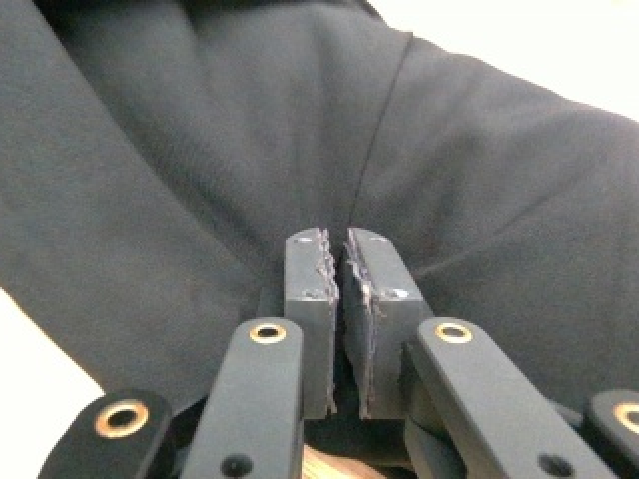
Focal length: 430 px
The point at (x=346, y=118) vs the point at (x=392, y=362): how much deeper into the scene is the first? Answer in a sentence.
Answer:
The point at (x=346, y=118) is farther by 5.5 cm.
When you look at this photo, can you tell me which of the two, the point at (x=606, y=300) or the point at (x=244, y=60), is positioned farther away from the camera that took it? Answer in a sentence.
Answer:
It would be the point at (x=244, y=60).
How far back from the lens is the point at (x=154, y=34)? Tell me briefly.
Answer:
Roughly 15.1 cm.
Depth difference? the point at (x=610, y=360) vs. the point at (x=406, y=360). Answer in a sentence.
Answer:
That's about 2.8 cm.
